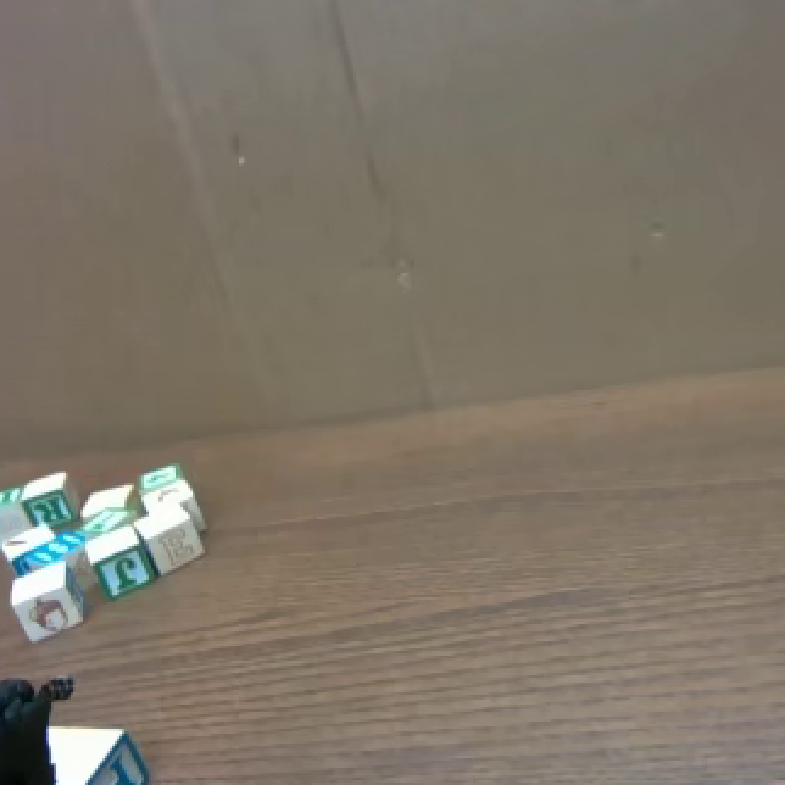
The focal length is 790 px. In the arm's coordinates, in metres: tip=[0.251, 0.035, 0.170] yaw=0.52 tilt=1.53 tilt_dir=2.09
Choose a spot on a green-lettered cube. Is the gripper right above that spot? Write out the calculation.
Green-lettered cube: pixel (118, 552)
Where the gripper would land: below the picture
Gap right in the picture ~ -0.249 m
Gap up in the picture ~ 0.328 m
Picture right, in the arm's axes = (cos(yaw), sin(yaw)) = (cos(0.52), sin(0.52)) = (0.868, 0.497)
Picture up, in the arm's axes = (-sin(yaw), cos(yaw)) = (-0.497, 0.868)
Move = gap right * picture right + gap up * picture up = -0.249 * (0.868, 0.497) + 0.328 * (-0.497, 0.868) = (-0.379, 0.161) m
Goal = tip + move = (0.251, 0.035) + (-0.379, 0.161) = (-0.128, 0.196) m
Length of the move = sqrt((-0.379)**2 + 0.161**2) = 0.412 m
Lined up (within 0.02 m)? 0.412 >= 0.02, so no
